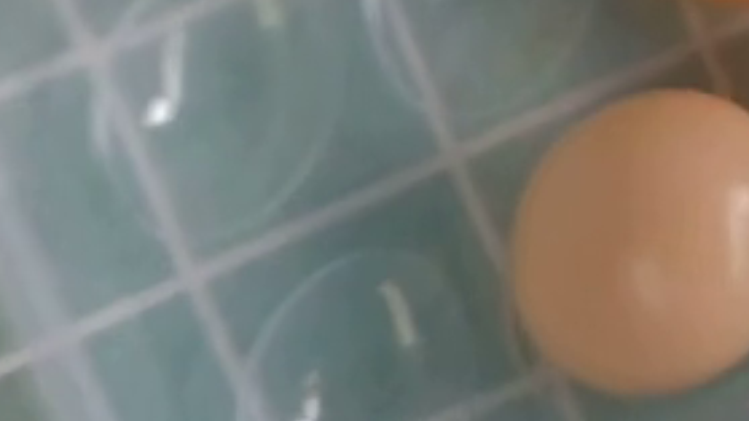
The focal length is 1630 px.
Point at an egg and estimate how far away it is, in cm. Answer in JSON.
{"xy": [659, 234], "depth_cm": 23.1}
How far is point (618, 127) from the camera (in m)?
0.241
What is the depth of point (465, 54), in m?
0.266
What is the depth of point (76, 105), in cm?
25.8
